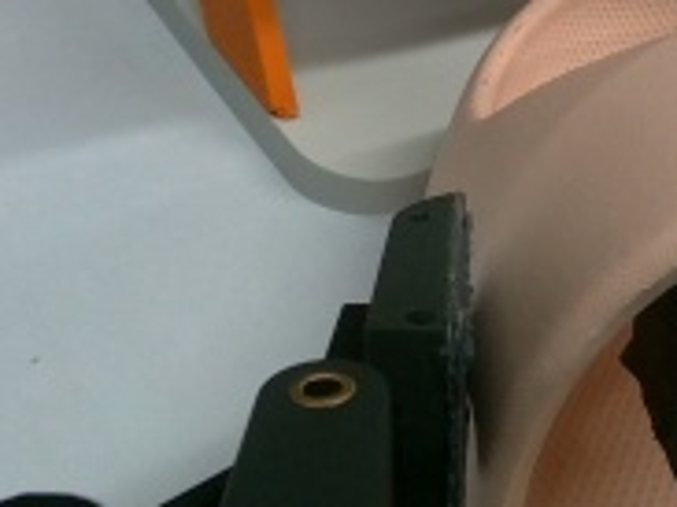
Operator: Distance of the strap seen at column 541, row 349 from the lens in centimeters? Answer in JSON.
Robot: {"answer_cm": 8.1}
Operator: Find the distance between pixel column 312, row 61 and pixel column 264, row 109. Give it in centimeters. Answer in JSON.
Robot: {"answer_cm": 2.9}
